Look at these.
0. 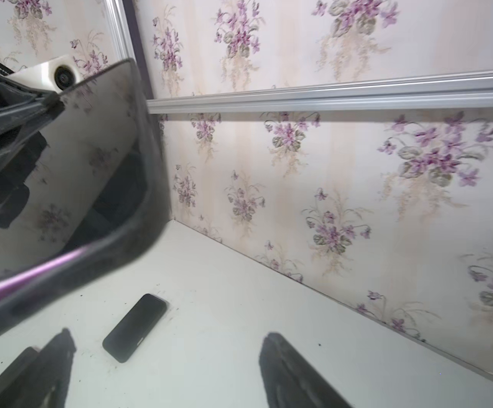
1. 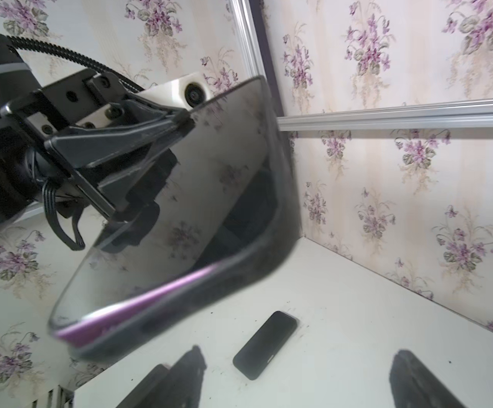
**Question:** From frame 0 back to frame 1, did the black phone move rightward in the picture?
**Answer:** yes

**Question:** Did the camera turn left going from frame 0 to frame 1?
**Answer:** yes

